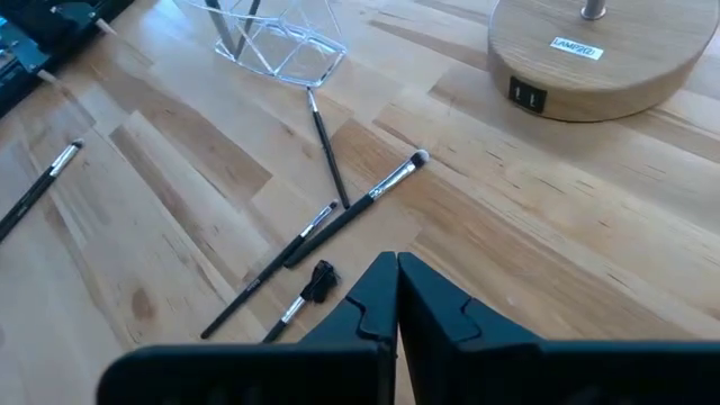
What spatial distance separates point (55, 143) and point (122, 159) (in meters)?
0.13

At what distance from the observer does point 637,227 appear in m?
0.21

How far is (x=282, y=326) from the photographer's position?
249mm

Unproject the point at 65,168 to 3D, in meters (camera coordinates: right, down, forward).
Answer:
(-0.341, -0.039, 0.410)

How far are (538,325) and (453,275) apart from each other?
0.06m

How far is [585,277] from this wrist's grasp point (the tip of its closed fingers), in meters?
0.16

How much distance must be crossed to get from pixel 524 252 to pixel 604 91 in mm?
110

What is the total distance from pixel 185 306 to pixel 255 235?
0.08 metres

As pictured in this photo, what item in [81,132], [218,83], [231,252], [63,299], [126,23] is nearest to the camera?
[231,252]

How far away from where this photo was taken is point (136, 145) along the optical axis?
1.279 ft

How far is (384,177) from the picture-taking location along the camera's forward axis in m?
0.28

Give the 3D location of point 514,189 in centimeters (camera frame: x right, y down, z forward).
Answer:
(9.9, -0.9, 24.7)

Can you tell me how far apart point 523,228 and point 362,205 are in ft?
0.36

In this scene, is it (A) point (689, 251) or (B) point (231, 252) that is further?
(B) point (231, 252)

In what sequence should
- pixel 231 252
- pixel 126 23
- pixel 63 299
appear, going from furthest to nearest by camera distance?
pixel 126 23, pixel 63 299, pixel 231 252

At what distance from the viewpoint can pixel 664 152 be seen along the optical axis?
229 millimetres

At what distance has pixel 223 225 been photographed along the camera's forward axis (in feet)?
1.01

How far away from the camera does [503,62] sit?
0.844 feet

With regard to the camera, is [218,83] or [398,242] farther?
[218,83]

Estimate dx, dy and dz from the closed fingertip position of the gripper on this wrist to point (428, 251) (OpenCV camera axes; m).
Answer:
(0.030, 0.014, 0.136)

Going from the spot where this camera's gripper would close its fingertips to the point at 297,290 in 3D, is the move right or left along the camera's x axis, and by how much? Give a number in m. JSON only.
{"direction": "left", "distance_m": 0.060}

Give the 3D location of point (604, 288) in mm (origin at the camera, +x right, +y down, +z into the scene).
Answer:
(134, 49, 206)

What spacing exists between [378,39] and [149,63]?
0.993 feet

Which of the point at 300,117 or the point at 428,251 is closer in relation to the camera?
the point at 428,251

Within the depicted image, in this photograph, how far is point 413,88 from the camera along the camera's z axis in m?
0.31

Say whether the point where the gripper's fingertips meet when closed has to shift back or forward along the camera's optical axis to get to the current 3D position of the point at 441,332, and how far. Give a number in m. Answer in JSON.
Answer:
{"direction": "back", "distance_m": 0.044}

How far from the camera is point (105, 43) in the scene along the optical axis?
510 mm
